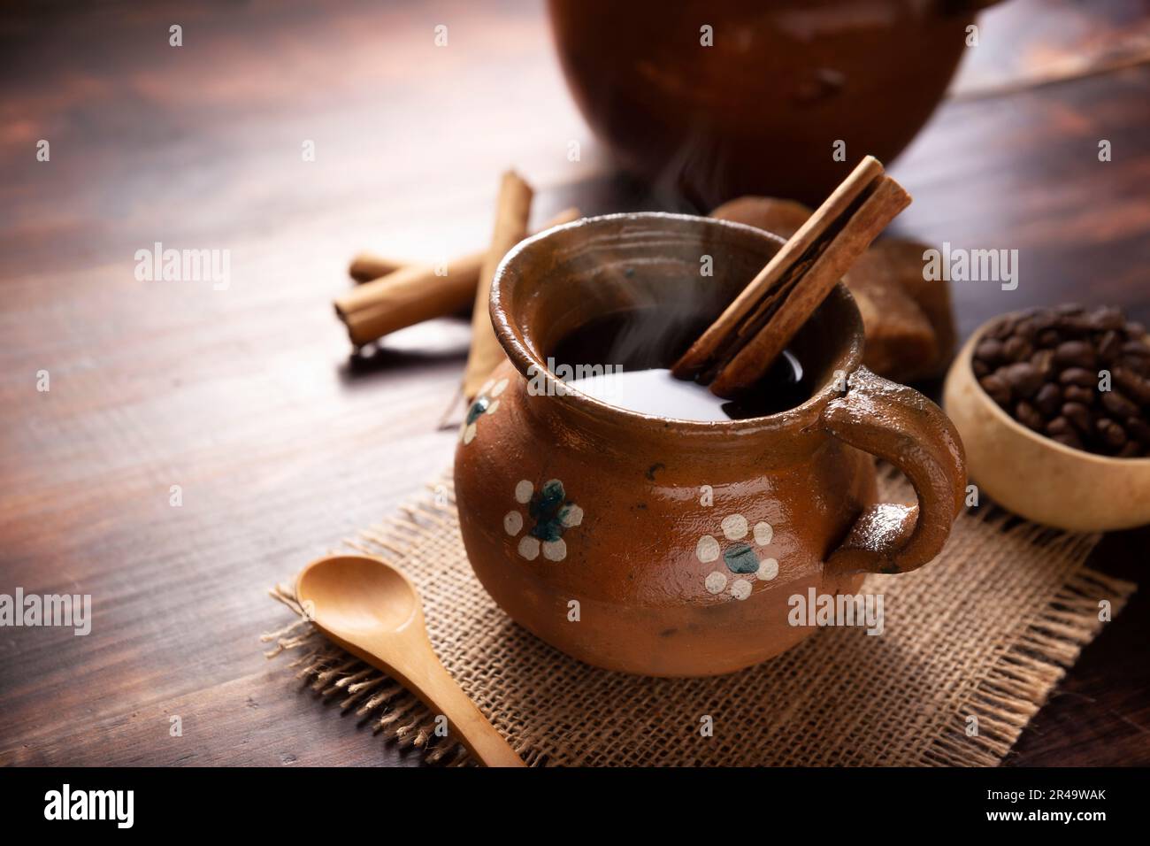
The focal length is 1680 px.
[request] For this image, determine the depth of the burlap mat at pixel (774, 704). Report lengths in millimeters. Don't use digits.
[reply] three hundred seventy-four millimetres
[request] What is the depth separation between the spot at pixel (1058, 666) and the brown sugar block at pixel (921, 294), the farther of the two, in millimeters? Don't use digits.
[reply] eighty-seven millimetres
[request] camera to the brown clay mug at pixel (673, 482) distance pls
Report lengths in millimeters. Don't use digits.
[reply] three hundred thirty-eight millimetres
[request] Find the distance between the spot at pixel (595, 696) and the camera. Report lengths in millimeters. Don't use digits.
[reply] three hundred seventy-two millimetres
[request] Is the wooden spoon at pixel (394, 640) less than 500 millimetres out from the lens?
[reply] yes
